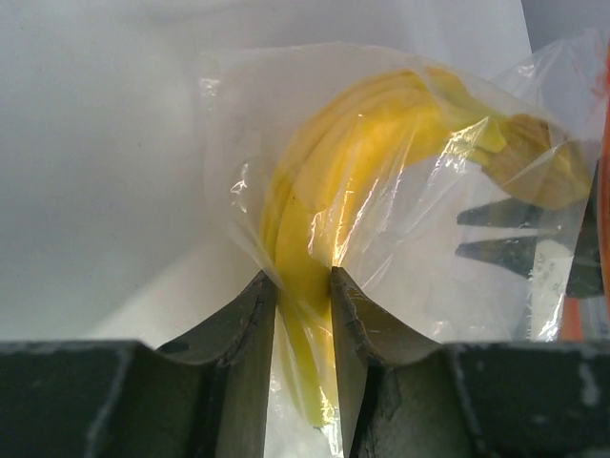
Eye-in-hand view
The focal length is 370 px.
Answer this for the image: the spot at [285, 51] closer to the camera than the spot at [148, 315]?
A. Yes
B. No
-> B.
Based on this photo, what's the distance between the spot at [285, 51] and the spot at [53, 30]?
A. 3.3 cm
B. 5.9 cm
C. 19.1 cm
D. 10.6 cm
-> D.
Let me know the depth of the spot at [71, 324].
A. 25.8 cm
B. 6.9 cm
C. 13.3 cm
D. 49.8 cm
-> C.
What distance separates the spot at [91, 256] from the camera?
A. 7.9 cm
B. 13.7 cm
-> B.
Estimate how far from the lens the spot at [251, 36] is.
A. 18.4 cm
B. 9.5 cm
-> A.
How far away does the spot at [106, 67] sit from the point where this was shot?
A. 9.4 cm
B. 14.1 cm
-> B.
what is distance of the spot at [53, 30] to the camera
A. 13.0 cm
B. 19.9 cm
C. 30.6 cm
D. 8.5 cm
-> A.
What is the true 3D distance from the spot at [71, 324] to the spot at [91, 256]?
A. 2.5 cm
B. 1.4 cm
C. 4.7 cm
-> A.
